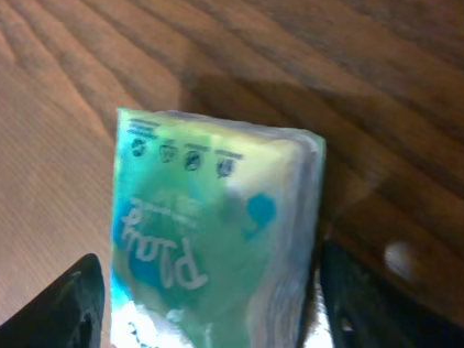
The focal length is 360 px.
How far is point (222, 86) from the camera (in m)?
0.110
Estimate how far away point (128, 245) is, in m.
0.091
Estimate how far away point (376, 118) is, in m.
0.087
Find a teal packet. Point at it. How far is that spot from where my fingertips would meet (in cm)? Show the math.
Where the fingertips would meet: at (201, 279), depth ≈ 9.5 cm
Teal packet: at (217, 193), depth ≈ 7.6 cm
Forward = object depth - fingertip depth = 7.6 - 9.5 = -1.9 cm
Right of the fingertips ≈ 0.3 cm
Down from the fingertips ≈ -2.5 cm
Straight-line distance = sqrt(forward^2 + right^2 + down^2) = sqrt((-1.9)^2 + 0.3^2 + (-2.5)^2) = 3.2 cm
